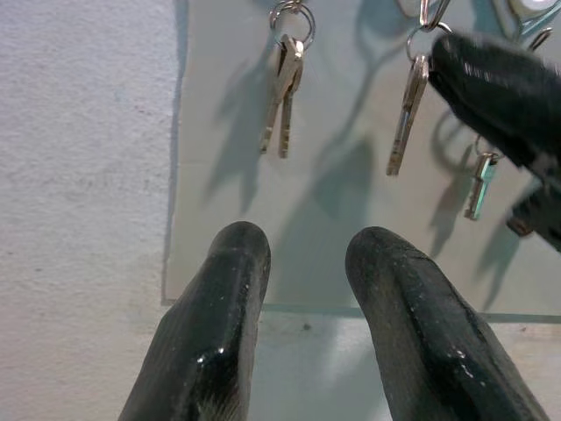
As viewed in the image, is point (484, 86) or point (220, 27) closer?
point (484, 86)

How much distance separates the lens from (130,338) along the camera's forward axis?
0.217m

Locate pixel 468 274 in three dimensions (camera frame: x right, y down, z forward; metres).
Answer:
(0.123, 0.043, 0.237)

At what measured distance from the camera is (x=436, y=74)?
146mm

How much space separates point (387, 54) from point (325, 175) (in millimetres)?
69

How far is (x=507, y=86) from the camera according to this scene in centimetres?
12.5

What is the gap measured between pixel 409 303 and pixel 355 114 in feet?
0.462

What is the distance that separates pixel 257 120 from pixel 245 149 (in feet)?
0.052

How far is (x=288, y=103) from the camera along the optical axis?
0.179 meters

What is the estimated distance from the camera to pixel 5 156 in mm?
172

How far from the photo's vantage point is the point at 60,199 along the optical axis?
0.183 metres

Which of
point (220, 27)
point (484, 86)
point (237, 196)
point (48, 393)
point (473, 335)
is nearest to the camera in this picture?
point (473, 335)

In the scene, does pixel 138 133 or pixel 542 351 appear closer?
pixel 138 133

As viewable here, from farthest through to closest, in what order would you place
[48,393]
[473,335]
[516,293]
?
1. [516,293]
2. [48,393]
3. [473,335]

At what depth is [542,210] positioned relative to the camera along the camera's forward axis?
0.133 m

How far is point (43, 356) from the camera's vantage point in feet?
0.696

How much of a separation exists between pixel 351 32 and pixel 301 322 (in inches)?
6.75

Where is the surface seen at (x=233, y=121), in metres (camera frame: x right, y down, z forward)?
(-0.025, -0.045, 0.181)

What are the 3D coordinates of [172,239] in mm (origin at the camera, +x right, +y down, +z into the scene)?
(-62, 17, 199)

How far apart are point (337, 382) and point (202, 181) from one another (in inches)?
6.86

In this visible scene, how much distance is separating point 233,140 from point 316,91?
4.9cm

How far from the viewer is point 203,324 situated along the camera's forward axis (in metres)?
0.060
